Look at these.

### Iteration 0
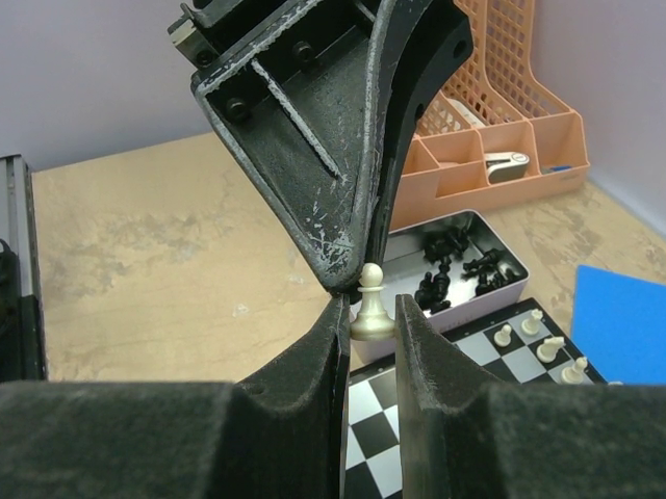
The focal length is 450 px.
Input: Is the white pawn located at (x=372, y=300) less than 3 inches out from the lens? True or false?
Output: false

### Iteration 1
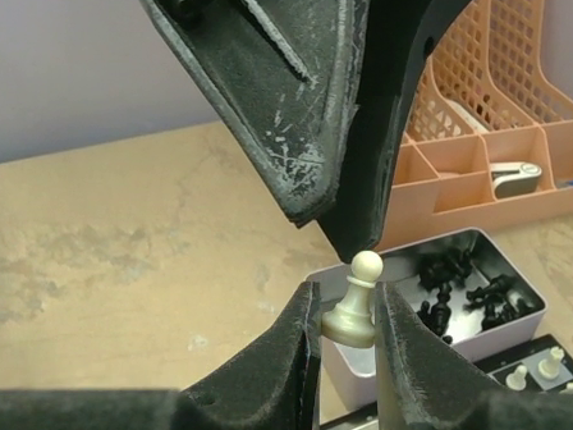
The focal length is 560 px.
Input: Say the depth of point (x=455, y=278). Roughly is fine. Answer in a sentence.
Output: From the lens, point (x=455, y=278) is about 21 inches away.
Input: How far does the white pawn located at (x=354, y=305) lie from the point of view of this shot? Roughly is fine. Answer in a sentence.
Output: Looking through the camera, the white pawn located at (x=354, y=305) is about 6 inches away.
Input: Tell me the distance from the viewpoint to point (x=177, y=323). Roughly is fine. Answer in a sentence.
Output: Point (x=177, y=323) lies at roughly 20 inches from the camera.

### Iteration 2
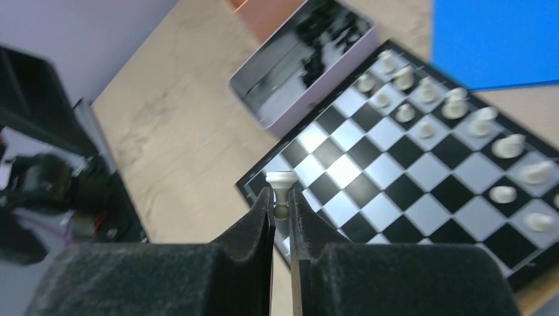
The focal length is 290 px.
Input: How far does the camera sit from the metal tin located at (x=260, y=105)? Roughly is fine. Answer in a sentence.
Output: From the viewpoint of this photo, the metal tin located at (x=260, y=105) is 17 inches away.
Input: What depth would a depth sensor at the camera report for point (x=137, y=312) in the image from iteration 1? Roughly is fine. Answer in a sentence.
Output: The photo places point (x=137, y=312) in the image from iteration 1 at a depth of 20 inches.
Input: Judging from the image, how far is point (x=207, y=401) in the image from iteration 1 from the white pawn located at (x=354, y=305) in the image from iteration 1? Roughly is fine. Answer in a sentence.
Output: The estimated distance from the white pawn located at (x=354, y=305) in the image from iteration 1 to point (x=207, y=401) in the image from iteration 1 is 3 inches.
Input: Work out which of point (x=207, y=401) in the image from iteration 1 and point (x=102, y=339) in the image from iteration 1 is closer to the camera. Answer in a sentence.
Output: Of the two, point (x=207, y=401) in the image from iteration 1 and point (x=102, y=339) in the image from iteration 1, the one nearest the camera is point (x=207, y=401) in the image from iteration 1.
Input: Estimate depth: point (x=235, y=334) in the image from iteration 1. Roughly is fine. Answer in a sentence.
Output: Point (x=235, y=334) in the image from iteration 1 is at a depth of 19 inches.
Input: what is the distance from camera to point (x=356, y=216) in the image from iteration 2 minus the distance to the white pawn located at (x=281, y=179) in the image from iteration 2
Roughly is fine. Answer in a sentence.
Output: The front-to-back separation from the white pawn located at (x=281, y=179) in the image from iteration 2 back to point (x=356, y=216) in the image from iteration 2 is 7 inches.
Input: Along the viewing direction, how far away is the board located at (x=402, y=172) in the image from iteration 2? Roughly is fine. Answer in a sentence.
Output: The depth of the board located at (x=402, y=172) in the image from iteration 2 is 12 inches.
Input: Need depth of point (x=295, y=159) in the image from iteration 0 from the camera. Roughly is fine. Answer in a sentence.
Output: The camera is separated from point (x=295, y=159) in the image from iteration 0 by 6 inches.
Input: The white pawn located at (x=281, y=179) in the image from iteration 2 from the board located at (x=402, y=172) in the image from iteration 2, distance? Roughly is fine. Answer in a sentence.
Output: In the real scene, the white pawn located at (x=281, y=179) in the image from iteration 2 and the board located at (x=402, y=172) in the image from iteration 2 are separated by 8 inches, point to point.
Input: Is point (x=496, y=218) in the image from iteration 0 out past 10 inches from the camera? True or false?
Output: true
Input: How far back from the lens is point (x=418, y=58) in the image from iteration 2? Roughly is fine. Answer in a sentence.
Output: Measured from the camera, point (x=418, y=58) in the image from iteration 2 is 13 inches away.
